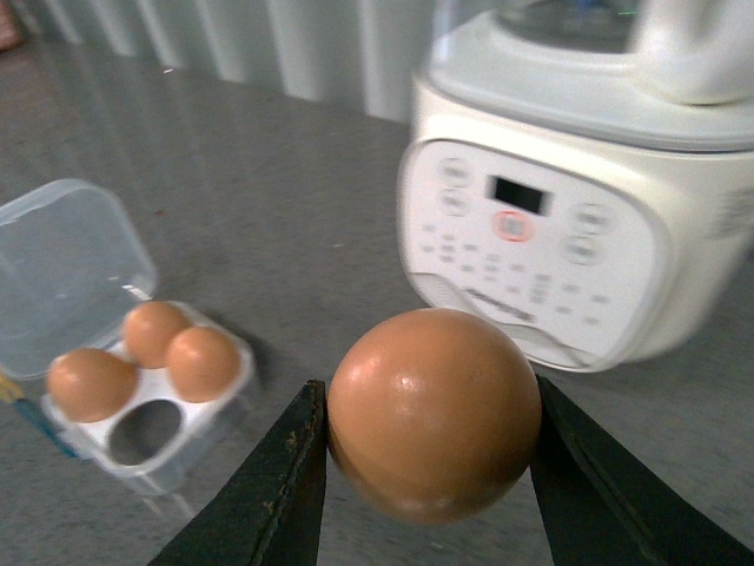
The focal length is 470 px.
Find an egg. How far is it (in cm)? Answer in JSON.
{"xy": [436, 406], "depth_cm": 8.1}
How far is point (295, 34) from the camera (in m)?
0.622
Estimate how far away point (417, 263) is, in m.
0.312
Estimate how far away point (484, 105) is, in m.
0.224
